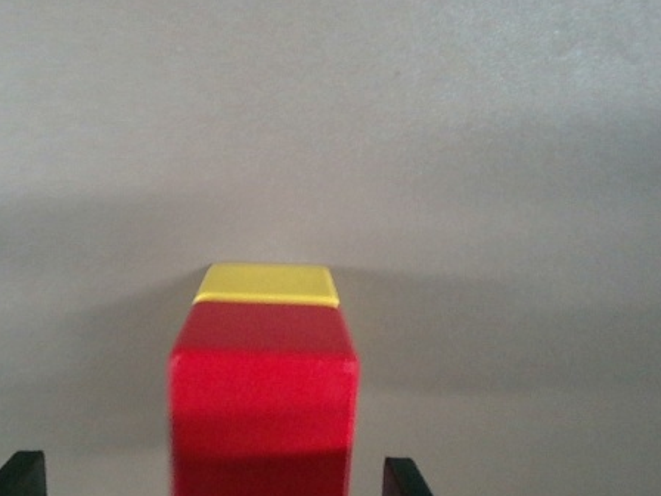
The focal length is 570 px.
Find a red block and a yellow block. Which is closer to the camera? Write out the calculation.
Red block: pixel (261, 409), depth ≈ 15.6 cm
Yellow block: pixel (264, 285), depth ≈ 21.4 cm
Compare the depths: 15.6 < 21.4
Closer to the camera: red block
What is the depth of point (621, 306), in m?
0.241
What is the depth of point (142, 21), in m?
0.225
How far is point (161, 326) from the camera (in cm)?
25.6
